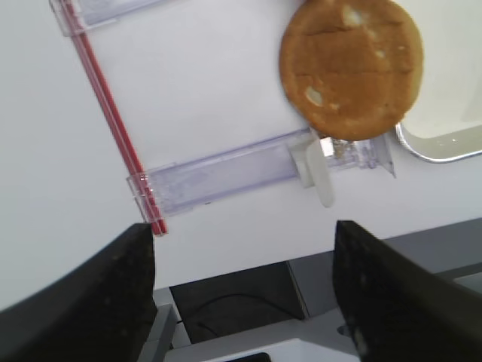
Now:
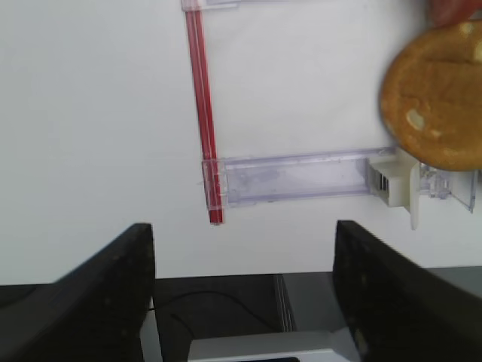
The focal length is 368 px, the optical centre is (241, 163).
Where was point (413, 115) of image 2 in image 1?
[311, 93]
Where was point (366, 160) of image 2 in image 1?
[286, 145]
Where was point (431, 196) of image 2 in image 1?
[360, 167]
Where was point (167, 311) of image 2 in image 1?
[195, 320]
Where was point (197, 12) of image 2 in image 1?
[82, 35]
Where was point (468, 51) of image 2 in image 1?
[337, 18]
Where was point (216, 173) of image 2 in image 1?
[146, 186]
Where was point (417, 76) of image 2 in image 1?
[304, 53]
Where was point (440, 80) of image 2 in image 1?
[323, 53]
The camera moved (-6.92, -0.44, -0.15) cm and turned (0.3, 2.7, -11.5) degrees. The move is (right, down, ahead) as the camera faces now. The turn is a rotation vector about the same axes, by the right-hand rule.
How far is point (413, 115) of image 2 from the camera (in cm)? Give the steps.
Same point in image 1: (311, 93)
Lens distortion: small
Corrected for the turn = (311, 93) rotated by (-0.3, -2.7, 11.5) degrees = (305, 109)
Parallax in x = 305 - 413 = -108 px
Pixels from centre = 305 - 241 = 64 px
Depth = (focal length * move right - pixels from centre * move ahead) / parallax = (368 * (-6.92) - 64 * (-0.15)) / (-108) = (-2546.56 - (-9.6)) / (-108) = -2536.96 / (-108) = 23.5 cm
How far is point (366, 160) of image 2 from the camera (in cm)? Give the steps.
Same point in image 1: (286, 145)
Lens distortion: small
Corrected for the turn = (286, 145) rotated by (-0.3, -2.7, 11.5) degrees = (271, 155)
Parallax in x = 271 - 366 = -95 px
Pixels from centre = 271 - 241 = 30 px
Depth = (focal length * move right - pixels from centre * move ahead) / parallax = (368 * (-6.92) - 30 * (-0.15)) / (-95) = (-2546.56 - (-4.5)) / (-95) = -2542.06 / (-95) = 26.8 cm
